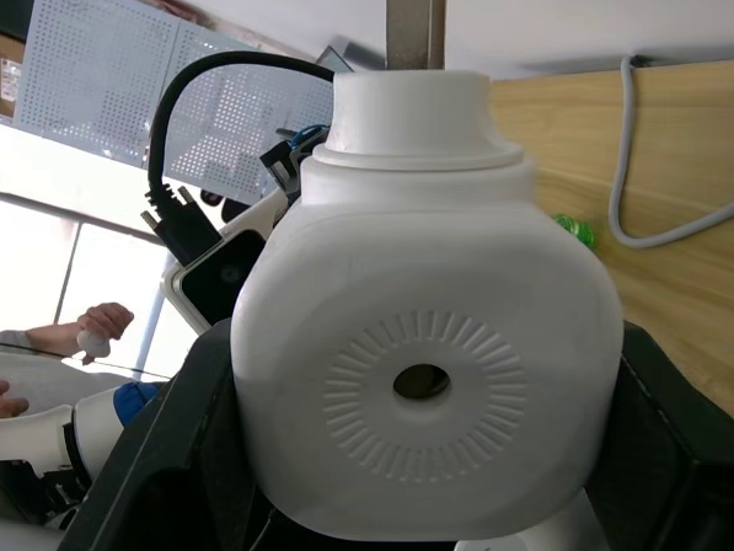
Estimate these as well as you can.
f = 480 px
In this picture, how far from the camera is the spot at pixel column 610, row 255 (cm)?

roughly 39.0 centimetres

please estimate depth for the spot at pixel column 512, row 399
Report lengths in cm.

roughly 7.1 centimetres

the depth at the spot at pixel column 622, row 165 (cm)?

roughly 38.5 centimetres

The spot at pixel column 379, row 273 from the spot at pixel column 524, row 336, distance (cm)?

roughly 2.2 centimetres

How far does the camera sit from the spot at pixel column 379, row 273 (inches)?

roughly 2.5 inches

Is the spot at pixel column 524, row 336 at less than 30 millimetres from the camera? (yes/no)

no

